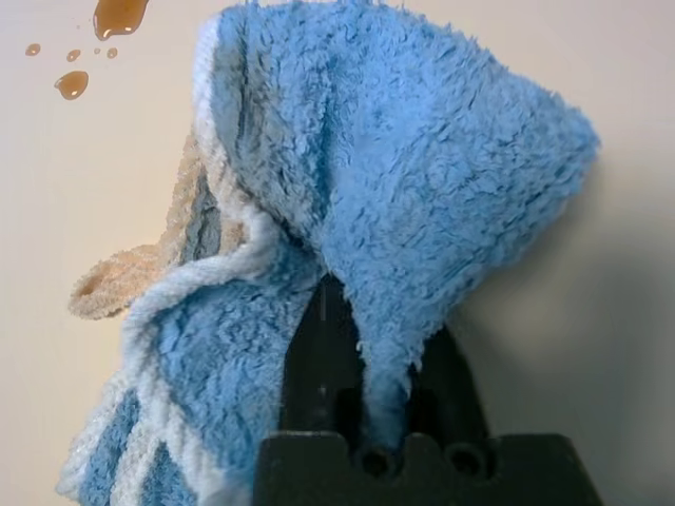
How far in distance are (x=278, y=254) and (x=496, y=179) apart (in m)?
0.054

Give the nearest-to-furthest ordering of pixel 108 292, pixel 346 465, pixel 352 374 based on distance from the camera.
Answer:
1. pixel 346 465
2. pixel 352 374
3. pixel 108 292

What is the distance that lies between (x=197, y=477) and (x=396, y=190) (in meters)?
0.079

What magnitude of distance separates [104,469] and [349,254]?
3.24 inches

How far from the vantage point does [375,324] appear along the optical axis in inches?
3.46

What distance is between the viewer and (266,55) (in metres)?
0.100

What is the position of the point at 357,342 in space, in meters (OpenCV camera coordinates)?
(0.005, 0.019, 0.088)

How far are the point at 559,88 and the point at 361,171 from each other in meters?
0.074

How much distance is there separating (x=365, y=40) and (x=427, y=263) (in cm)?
5.5

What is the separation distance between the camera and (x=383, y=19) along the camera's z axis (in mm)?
98

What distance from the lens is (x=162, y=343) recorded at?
3.97 inches

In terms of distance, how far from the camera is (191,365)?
10.1cm

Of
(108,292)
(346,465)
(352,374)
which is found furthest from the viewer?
(108,292)

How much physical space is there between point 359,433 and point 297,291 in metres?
0.041

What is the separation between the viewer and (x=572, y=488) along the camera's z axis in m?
0.056

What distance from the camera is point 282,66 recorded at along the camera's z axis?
0.327ft

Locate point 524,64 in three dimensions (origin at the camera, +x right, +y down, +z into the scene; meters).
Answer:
(0.060, -0.059, 0.128)

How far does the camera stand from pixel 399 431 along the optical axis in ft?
0.270

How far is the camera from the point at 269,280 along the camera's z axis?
0.106m

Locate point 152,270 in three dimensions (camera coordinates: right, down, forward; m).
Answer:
(-0.058, 0.006, 0.135)

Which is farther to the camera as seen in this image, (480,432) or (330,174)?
(330,174)

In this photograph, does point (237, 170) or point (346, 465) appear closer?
point (346, 465)
